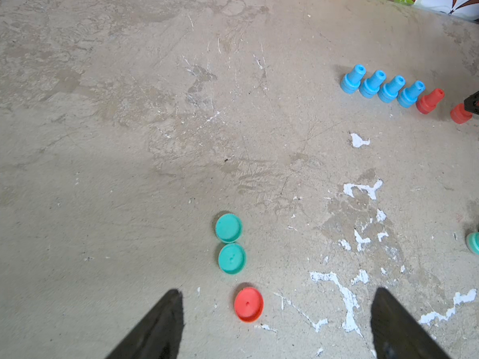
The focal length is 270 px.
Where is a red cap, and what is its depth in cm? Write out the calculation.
Position in the image: (249, 303)
Edges: (239, 291), (258, 317)
Apparent span = sqrt((258 - 239)**2 + (317 - 291)**2) = 32 px
Real span ~ 2.7 cm
Distance = focal length * real span / apparent span = 270 * 2.7 / 32 = 22.8 cm
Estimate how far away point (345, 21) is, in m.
0.485
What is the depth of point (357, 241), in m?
0.307
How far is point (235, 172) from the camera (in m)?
0.298
